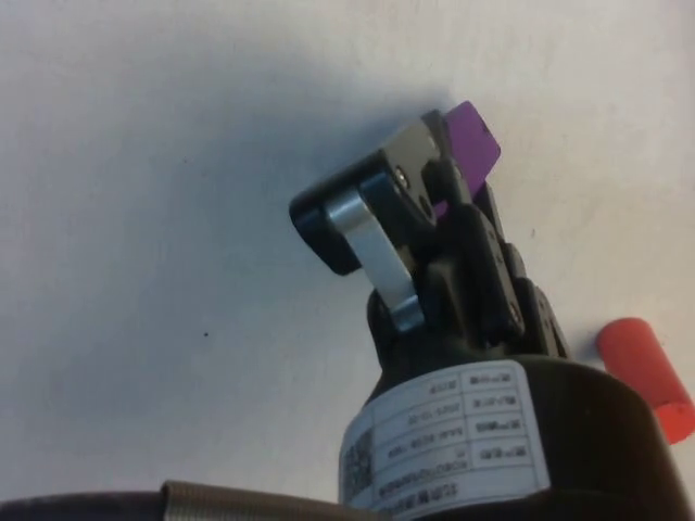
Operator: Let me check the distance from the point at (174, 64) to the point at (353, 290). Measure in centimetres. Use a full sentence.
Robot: The actual distance between the point at (174, 64) and the point at (353, 290) is close to 13.1 cm.
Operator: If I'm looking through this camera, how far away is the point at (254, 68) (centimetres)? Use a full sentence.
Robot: The estimated depth of the point at (254, 68) from the camera is 25.7 cm.
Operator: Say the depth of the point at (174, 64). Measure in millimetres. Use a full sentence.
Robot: The point at (174, 64) lies at roughly 255 mm from the camera.
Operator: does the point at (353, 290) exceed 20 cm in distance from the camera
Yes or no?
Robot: yes
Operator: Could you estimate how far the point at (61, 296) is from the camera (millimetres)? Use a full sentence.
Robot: Seen from the camera, the point at (61, 296) lies at a depth of 318 mm.
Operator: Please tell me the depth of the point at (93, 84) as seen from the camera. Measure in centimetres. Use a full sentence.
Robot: From the lens, the point at (93, 84) is about 25.8 cm away.
